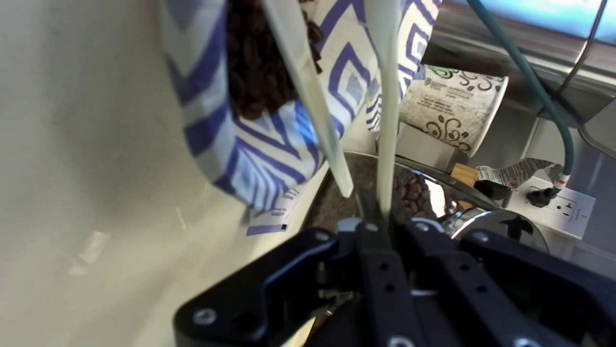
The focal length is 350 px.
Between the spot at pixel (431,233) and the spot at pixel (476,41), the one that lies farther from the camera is the spot at pixel (476,41).
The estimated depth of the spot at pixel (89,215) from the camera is 4 inches.
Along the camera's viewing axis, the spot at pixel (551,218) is 22 inches out.
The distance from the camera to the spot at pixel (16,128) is 3 inches.
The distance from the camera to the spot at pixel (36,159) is 3 inches.
